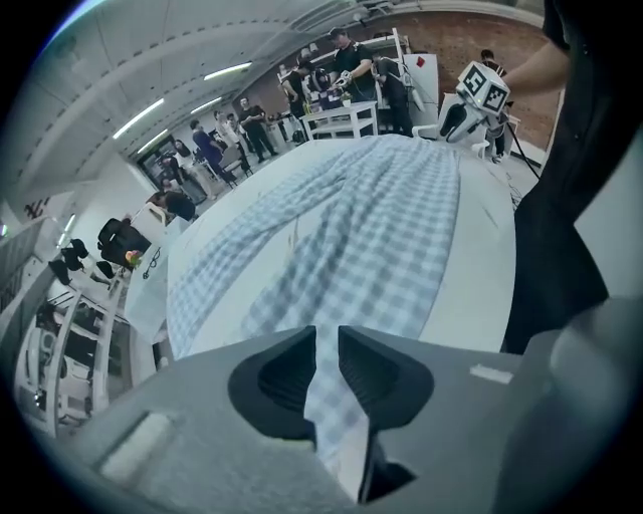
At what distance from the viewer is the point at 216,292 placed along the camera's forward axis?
0.663ft

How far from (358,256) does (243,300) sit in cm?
15.8

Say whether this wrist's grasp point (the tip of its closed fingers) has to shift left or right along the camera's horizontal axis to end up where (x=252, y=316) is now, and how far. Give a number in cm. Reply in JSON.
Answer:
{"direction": "left", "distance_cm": 8.6}

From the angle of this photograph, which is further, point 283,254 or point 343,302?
point 283,254

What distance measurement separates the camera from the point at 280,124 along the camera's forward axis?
3709mm

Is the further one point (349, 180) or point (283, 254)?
point (349, 180)

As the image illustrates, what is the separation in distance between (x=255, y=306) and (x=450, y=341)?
0.19m

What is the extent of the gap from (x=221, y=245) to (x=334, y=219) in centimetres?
20.6

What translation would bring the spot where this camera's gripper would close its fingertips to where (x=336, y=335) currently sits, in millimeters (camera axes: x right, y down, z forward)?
(2, 22, 15)

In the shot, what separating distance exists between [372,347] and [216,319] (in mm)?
207

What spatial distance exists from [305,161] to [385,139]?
24.4 cm

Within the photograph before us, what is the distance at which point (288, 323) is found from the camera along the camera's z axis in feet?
0.47

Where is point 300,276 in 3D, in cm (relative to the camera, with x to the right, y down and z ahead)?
(-2.6, 2.8, 16.6)

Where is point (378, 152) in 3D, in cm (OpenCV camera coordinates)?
(12.9, -24.1, 31.6)

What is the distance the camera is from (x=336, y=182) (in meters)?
0.28

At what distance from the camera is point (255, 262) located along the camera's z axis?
217 mm

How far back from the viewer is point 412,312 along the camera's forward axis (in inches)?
4.84

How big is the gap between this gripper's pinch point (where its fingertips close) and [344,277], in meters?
0.06

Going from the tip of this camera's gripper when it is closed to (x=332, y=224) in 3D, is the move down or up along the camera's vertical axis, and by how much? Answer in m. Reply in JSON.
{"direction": "up", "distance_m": 0.089}

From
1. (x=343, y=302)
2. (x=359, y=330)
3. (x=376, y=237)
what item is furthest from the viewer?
(x=376, y=237)

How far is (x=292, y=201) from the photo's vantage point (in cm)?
26.8

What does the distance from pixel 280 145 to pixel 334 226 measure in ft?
16.83

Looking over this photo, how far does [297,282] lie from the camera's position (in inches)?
6.44

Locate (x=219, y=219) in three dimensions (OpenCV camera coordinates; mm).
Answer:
(-279, -87, 352)

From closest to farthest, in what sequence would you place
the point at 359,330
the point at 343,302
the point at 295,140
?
the point at 359,330, the point at 343,302, the point at 295,140

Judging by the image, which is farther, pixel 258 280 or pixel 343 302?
pixel 258 280

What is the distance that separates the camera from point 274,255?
0.705 feet
